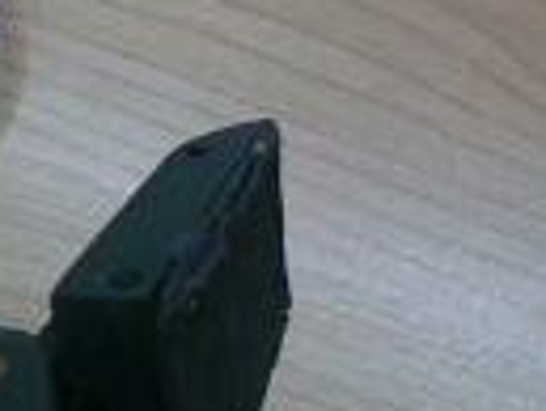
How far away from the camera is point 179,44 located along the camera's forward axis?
0.603 ft

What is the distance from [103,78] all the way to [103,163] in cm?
1.9

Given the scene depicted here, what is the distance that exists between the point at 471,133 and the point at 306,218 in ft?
0.108

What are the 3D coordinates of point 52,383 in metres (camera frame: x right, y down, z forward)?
(-0.016, 0.013, 0.075)

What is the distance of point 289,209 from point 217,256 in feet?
0.258

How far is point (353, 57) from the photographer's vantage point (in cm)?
17.4

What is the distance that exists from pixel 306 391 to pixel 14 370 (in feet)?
0.254

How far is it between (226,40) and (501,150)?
0.058 metres

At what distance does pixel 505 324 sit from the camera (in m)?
0.144

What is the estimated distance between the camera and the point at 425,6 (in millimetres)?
176

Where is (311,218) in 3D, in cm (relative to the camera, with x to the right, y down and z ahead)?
(0.7, 0.2, 16.0)

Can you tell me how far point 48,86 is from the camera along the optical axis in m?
0.185

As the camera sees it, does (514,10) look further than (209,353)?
Yes

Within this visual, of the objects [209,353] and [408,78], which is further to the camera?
[408,78]

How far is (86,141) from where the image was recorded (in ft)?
0.582

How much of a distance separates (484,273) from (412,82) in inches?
1.59

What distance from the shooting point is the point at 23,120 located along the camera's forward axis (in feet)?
0.598

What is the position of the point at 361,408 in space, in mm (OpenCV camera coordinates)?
(14, 31, 144)

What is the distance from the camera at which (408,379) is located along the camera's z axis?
144 millimetres

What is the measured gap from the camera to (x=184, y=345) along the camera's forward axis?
0.077 m
